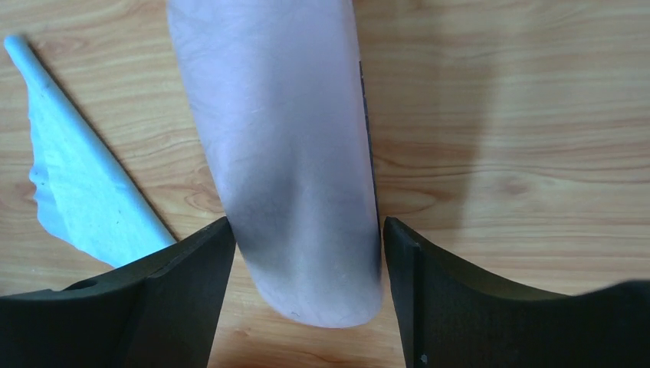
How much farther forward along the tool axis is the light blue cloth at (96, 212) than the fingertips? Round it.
3 cm
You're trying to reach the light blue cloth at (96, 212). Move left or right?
Left
